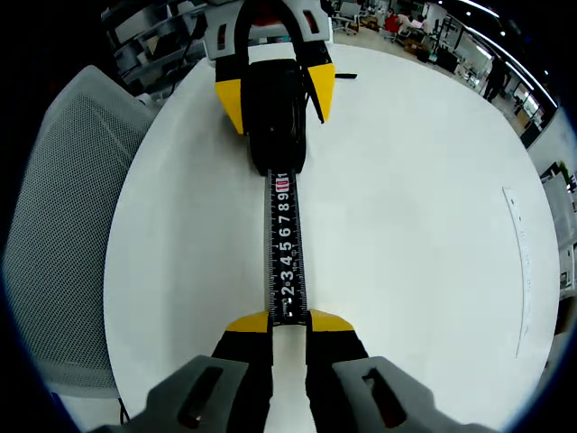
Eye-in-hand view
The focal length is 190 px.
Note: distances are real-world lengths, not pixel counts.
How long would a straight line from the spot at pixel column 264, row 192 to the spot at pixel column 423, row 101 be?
32.4 cm

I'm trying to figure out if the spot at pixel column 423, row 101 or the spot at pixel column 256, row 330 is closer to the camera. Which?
the spot at pixel column 256, row 330

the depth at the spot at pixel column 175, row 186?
16.6 cm

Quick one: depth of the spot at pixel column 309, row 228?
14.8 cm

